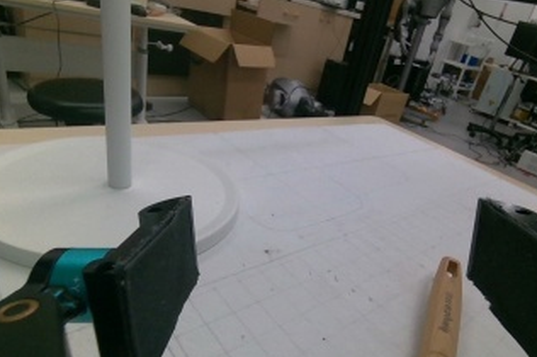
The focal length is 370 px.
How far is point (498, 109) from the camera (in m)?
3.68
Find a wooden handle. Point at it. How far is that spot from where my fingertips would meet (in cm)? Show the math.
Where the fingertips would meet: at (329, 224), depth ~ 11.4 cm
Wooden handle: at (440, 332), depth ~ 23.4 cm
Forward = object depth - fingertip depth = 23.4 - 11.4 = 12.0 cm
Right of the fingertips ~ 8.2 cm
Down from the fingertips ~ 7.7 cm
Total distance = sqrt(forward**2 + right**2 + down**2) = sqrt(12.0**2 + 8.2**2 + 7.7**2) = 16.4 cm
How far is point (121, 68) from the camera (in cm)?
27.0
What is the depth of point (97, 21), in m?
1.94
